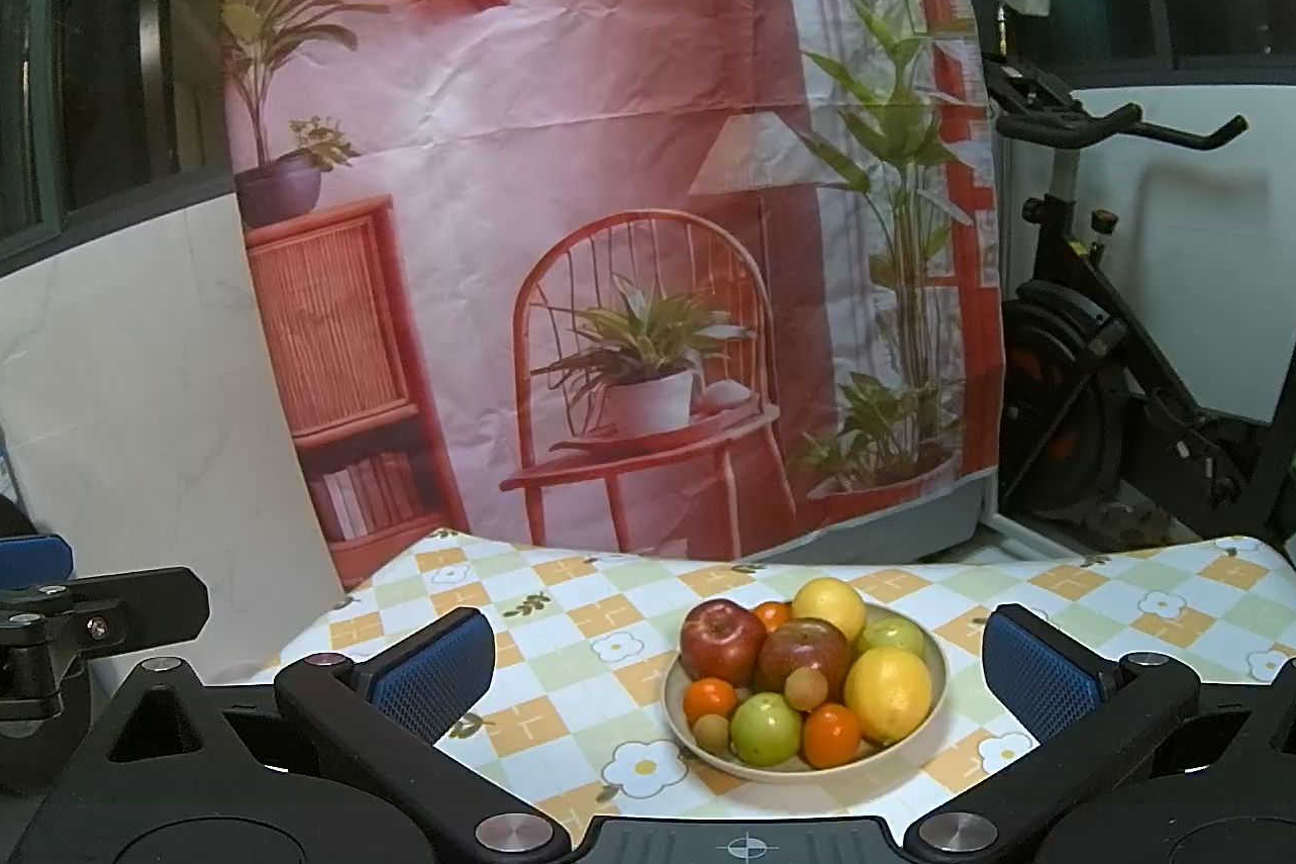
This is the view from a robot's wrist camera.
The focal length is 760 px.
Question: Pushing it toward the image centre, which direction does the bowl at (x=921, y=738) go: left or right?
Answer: Left

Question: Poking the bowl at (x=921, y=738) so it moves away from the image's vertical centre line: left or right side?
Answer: Left

